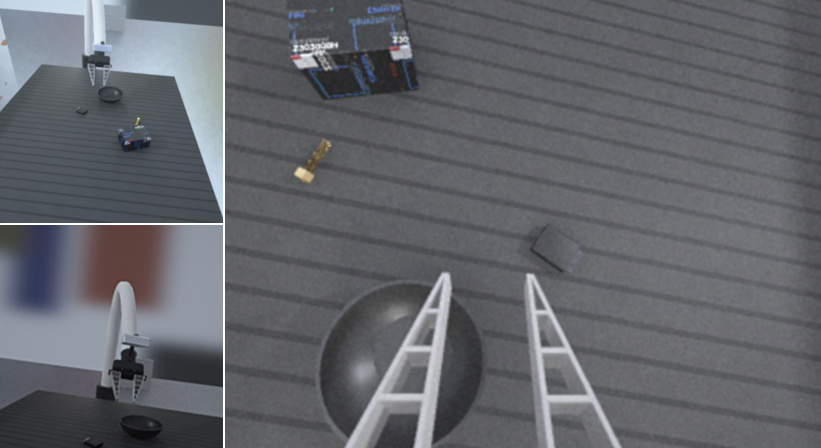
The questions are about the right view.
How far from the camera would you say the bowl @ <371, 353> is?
About 19.7cm.
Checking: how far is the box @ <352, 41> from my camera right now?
It's roughly 21.9cm from the lens.
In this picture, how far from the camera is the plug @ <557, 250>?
The plug @ <557, 250> sits about 24.7cm away.
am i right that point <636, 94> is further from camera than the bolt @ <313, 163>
Yes.
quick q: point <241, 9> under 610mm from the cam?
Yes.
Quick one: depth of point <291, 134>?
I'd say 23.6cm.
